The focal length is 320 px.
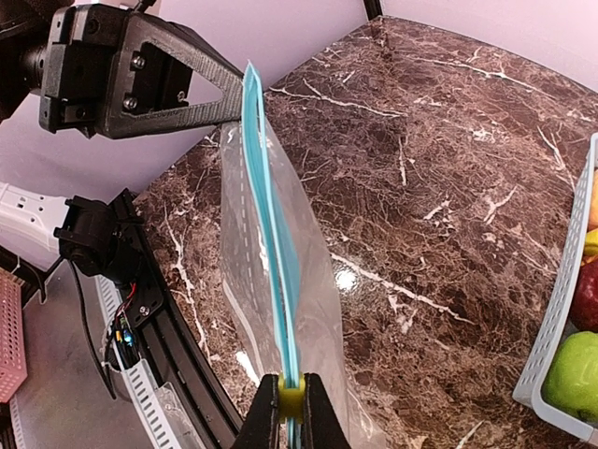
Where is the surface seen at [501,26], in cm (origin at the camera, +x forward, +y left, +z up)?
(43.4, -40.0, 37.5)

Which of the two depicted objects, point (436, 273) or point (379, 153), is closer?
point (436, 273)

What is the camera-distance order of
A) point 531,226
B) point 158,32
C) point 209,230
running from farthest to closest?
point 209,230 → point 531,226 → point 158,32

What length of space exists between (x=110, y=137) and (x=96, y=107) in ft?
0.066

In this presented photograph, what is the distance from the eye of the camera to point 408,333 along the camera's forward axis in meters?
0.289

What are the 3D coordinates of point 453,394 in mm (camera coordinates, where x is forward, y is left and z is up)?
(243, -152, -157)

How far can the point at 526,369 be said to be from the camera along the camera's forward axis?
0.211m

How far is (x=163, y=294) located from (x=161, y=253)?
76mm

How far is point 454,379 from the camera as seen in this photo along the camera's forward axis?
249 mm

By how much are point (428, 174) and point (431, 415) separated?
27.7 centimetres

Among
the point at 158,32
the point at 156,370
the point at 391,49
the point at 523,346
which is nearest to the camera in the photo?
the point at 158,32

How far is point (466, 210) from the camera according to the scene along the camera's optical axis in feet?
1.084

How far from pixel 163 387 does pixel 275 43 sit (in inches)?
24.85

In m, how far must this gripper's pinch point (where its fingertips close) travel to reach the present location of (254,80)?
0.115

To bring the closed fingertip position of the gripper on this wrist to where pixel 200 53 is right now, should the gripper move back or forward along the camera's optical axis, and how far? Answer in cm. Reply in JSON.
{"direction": "forward", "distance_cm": 3.2}

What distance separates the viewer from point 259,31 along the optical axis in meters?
0.551

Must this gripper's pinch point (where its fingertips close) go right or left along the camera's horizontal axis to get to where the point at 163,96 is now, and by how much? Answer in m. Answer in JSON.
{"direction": "left", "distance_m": 0.068}

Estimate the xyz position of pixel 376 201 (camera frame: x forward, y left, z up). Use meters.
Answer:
(0.381, -0.105, 0.029)

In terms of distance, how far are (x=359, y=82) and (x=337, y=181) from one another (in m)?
0.222

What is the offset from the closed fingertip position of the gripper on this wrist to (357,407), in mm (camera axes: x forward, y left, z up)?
(175, -64, -122)

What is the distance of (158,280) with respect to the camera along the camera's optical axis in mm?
433

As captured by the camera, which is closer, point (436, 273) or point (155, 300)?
point (436, 273)

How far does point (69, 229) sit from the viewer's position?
335 mm

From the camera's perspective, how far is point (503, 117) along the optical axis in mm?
375

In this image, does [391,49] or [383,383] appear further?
[391,49]

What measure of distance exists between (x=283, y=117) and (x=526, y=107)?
401 millimetres

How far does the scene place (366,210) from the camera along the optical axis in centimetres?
38.0
